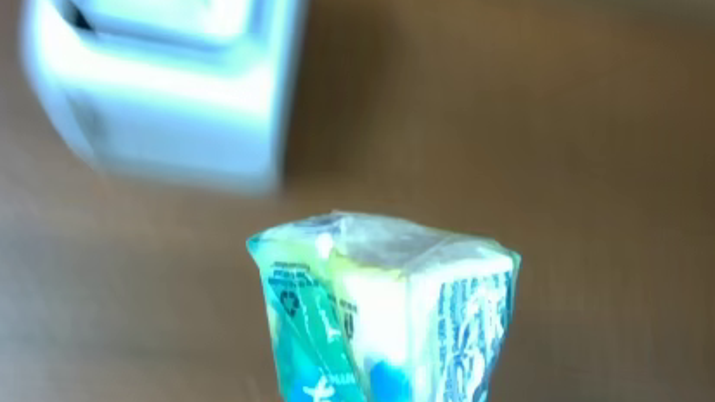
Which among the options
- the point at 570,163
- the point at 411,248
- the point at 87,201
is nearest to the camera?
the point at 411,248

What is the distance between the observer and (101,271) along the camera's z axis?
249 millimetres

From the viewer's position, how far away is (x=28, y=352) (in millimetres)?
236

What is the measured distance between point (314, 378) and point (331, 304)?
16 millimetres

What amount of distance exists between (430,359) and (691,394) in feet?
0.816

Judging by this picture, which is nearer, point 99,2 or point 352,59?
point 99,2

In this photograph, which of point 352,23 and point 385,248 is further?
point 352,23

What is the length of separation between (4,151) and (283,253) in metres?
0.218

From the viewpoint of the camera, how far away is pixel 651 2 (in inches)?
12.47

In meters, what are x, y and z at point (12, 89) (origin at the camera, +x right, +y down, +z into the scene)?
(-0.154, -0.050, 0.273)

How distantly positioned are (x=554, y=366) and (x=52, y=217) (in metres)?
0.233

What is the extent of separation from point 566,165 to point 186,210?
0.624 feet

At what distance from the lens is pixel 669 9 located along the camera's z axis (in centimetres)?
32.0

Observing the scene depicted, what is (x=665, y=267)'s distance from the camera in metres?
0.274

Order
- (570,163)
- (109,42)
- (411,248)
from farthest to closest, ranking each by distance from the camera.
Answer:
(570,163), (109,42), (411,248)

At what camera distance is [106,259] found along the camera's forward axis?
0.251m

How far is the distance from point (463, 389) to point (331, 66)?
23.9cm

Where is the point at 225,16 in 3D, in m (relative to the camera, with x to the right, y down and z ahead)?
(-0.047, -0.067, 0.215)

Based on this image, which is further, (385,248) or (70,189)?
(70,189)

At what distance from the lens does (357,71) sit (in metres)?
0.295

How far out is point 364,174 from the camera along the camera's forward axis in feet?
0.905

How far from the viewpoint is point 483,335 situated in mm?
81

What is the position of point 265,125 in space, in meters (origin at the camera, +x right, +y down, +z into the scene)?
(-0.034, -0.028, 0.219)
